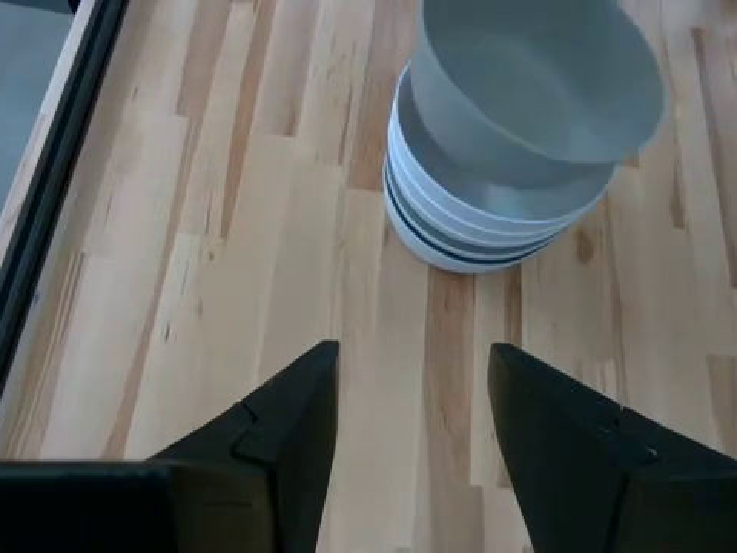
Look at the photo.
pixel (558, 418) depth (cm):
7.4
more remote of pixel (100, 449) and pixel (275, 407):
pixel (100, 449)
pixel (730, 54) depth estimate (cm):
59.2
